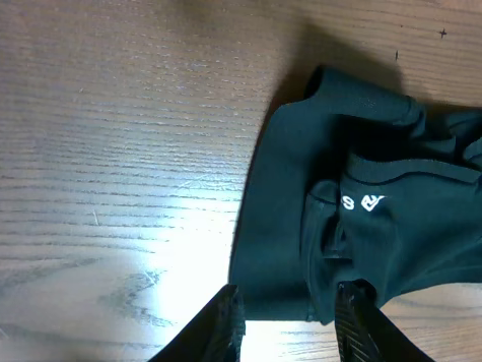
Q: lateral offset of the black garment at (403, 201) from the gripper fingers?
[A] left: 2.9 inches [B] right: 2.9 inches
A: B
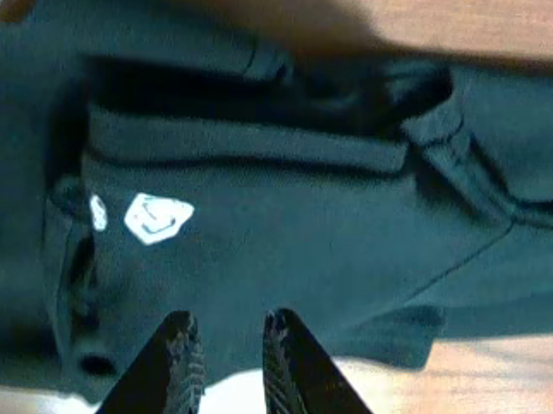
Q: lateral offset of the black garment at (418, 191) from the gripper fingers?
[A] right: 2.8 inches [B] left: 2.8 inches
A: A
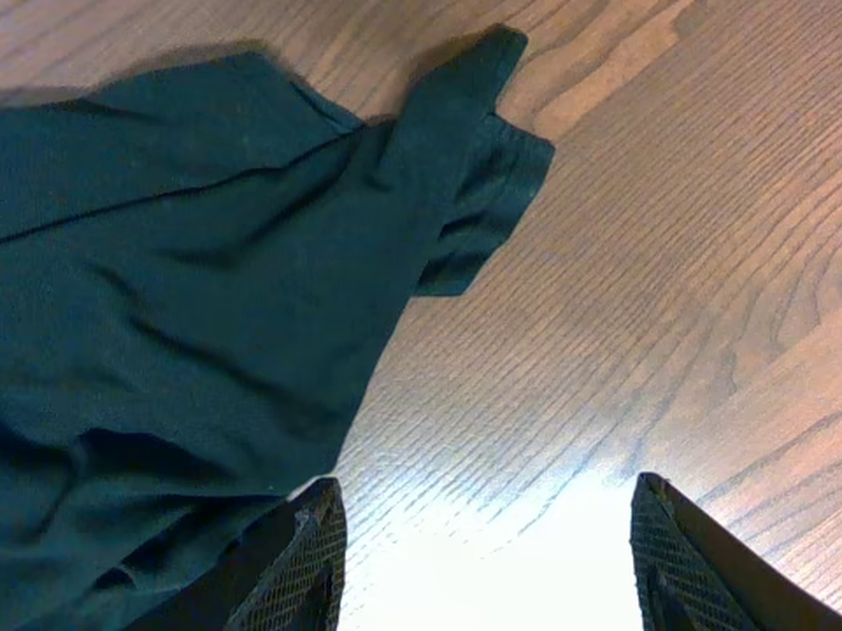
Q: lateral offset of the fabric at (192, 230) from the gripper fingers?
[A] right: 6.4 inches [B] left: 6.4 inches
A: B
